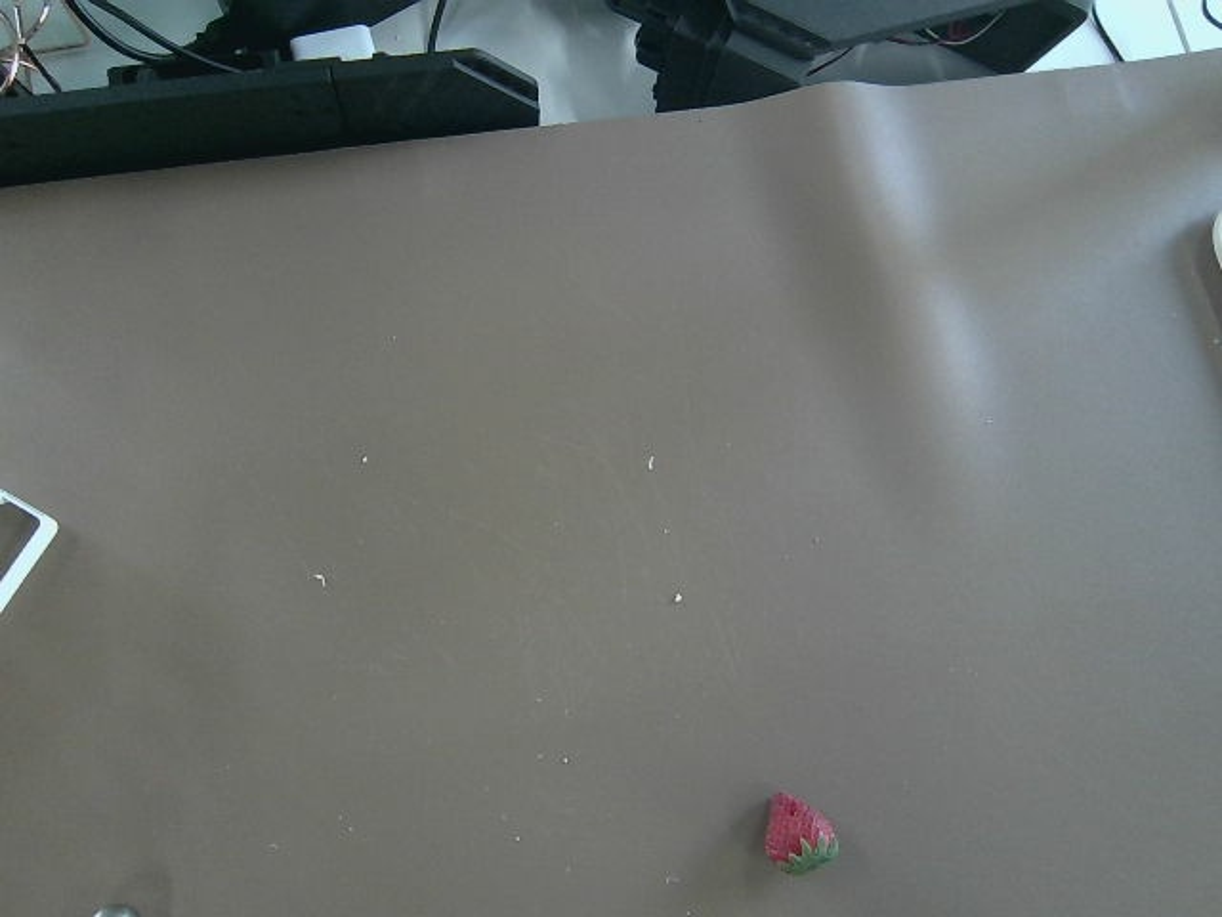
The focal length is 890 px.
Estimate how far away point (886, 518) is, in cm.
47.3
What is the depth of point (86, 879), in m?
0.397
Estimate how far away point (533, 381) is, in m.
0.470
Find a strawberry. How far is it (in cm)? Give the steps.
Pixel: (799, 841)
Endpoints: (766, 833), (835, 833)
Size in pixels = 835 - 766 = 69 px
Real size ≈ 3.2 cm
Depth = focal length × real size / size in pixels = 890 × 3.2 / 69 = 41.3 cm
